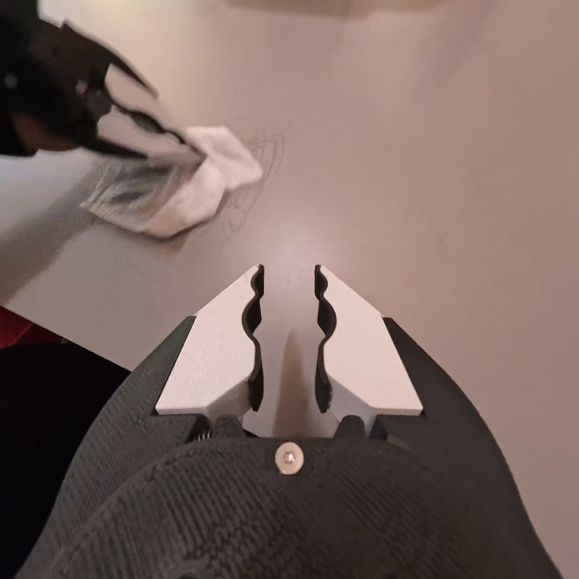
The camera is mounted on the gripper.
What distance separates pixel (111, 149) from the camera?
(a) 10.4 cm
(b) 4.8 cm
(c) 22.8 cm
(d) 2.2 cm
c
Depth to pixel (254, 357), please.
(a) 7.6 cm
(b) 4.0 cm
a
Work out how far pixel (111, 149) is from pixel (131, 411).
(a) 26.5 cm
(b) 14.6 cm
a
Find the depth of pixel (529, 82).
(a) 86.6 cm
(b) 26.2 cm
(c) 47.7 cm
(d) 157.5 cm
b
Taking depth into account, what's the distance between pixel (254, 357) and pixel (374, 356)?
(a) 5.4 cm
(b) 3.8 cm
b
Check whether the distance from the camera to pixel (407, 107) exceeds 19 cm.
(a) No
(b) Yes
b
